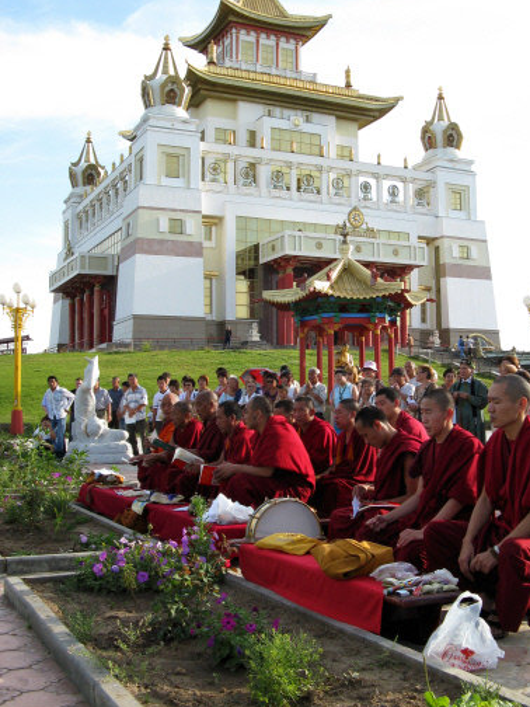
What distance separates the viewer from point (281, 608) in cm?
506

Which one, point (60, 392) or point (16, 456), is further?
point (60, 392)

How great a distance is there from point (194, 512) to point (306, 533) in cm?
94

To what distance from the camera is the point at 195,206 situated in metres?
36.8

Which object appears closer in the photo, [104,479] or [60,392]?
[104,479]

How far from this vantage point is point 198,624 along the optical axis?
14.8 ft

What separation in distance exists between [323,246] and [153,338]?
8249 millimetres

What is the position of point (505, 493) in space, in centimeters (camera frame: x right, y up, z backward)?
(141, -82, -488)

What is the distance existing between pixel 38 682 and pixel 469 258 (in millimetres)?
40720

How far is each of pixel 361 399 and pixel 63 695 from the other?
849 centimetres

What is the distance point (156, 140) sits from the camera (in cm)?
3615

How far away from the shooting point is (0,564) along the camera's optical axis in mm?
6496

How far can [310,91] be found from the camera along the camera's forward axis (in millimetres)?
42208

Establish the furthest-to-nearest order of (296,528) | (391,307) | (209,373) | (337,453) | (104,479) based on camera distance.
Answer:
(209,373), (391,307), (104,479), (337,453), (296,528)

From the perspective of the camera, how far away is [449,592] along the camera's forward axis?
450 centimetres

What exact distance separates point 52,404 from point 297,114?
103 ft

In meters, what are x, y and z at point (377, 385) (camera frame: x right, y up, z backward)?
(1.75, -0.49, -12.90)

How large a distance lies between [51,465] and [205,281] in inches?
1141

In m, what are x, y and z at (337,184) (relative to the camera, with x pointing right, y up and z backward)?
(3.52, 8.22, -40.55)

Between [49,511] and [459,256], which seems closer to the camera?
[49,511]

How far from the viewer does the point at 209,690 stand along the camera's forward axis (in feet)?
12.5

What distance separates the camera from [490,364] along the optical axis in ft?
102

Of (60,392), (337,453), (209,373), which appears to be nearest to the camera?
(337,453)
